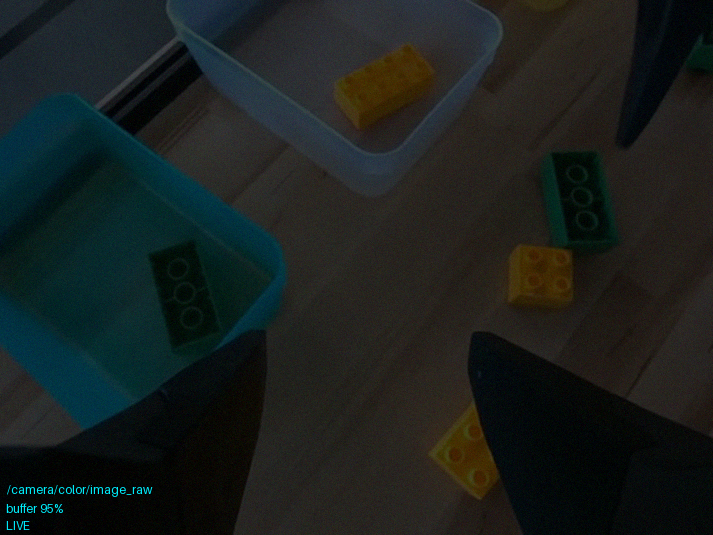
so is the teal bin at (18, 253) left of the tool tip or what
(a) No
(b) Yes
(b) Yes
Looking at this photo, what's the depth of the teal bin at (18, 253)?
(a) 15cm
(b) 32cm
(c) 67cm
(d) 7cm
(b) 32cm
